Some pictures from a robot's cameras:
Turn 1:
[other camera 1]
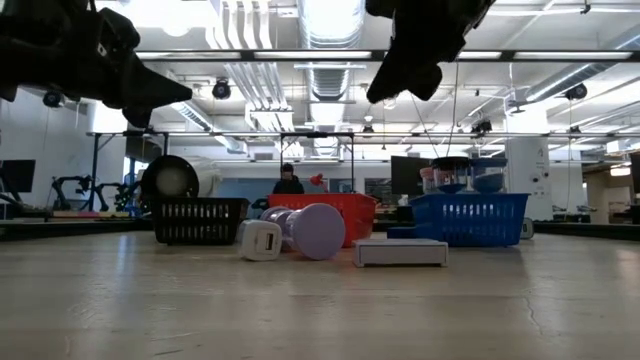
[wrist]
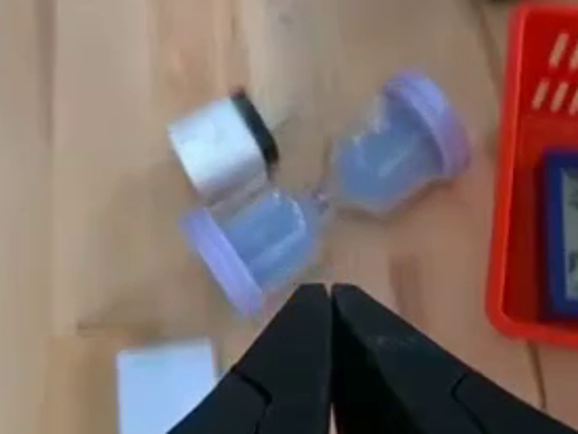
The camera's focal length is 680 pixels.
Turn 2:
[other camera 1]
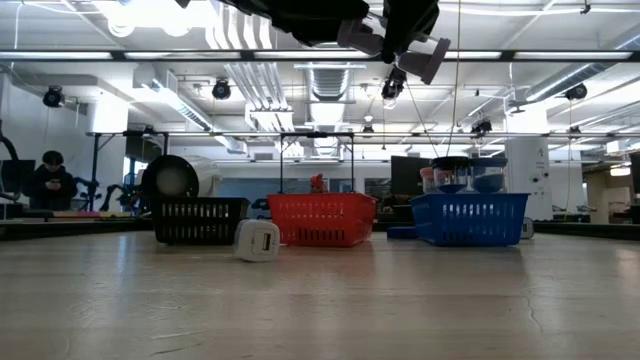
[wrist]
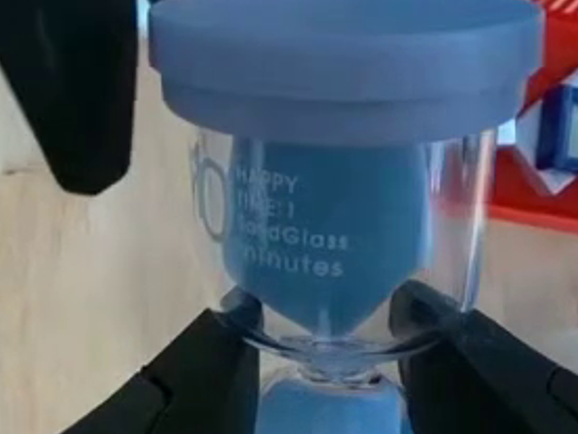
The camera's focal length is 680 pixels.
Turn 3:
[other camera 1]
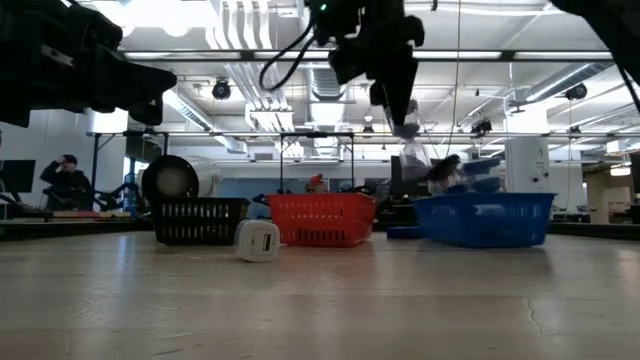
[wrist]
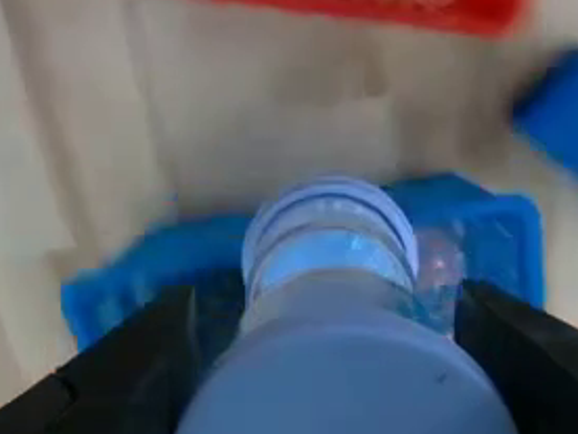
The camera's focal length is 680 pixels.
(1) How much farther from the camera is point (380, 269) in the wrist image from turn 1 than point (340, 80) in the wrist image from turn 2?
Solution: 19.8 centimetres
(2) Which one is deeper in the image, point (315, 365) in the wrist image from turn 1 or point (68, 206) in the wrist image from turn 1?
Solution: Point (68, 206) in the wrist image from turn 1
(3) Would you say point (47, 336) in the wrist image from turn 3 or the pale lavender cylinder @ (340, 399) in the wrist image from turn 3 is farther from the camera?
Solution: Point (47, 336) in the wrist image from turn 3
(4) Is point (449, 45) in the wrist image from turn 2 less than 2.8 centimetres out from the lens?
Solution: No
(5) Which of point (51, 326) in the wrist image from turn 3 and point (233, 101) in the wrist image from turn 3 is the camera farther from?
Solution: Point (51, 326) in the wrist image from turn 3
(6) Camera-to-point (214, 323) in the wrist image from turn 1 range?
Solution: Roughly 25.7 centimetres
